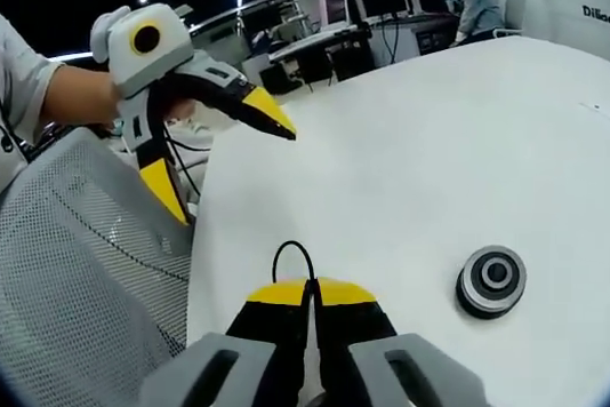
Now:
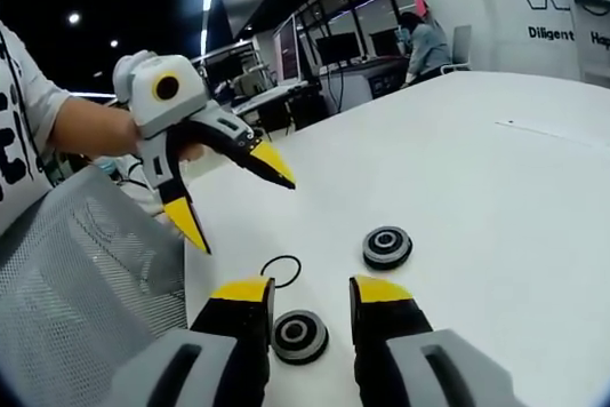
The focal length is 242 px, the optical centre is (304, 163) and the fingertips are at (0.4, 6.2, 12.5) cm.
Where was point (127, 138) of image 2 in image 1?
[111, 101]
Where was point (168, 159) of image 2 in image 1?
[149, 118]
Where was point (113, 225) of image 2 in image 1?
[99, 197]
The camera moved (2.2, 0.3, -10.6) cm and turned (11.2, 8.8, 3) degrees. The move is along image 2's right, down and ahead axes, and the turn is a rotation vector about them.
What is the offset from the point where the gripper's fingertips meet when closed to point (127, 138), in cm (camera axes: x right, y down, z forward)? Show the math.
In image 1: (111, 101)
Lens distortion: too large to triangulate
Estimated depth ≈ 22.9 cm
Right of the camera ≈ -21.0 cm
Down from the camera ≈ -3.0 cm
From the fingertips = (right, down, depth) - fingertips = (-21.0, -3.0, 22.9) - (0.4, 6.2, 12.5) = (-21.4, -9.2, 10.4) cm
Would closing now pinch that exact spot? no
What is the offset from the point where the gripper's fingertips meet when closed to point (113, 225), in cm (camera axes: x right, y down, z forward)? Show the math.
In image 1: (99, 197)
Lens distortion: too large to triangulate
Estimated depth ≈ 22.4 cm
Right of the camera ≈ -23.9 cm
Down from the camera ≈ 7.7 cm
From the fingertips = (right, down, depth) - fingertips = (-23.9, 7.7, 22.4) - (0.4, 6.2, 12.5) = (-24.3, 1.5, 9.9) cm
Would closing now pinch that exact spot? no
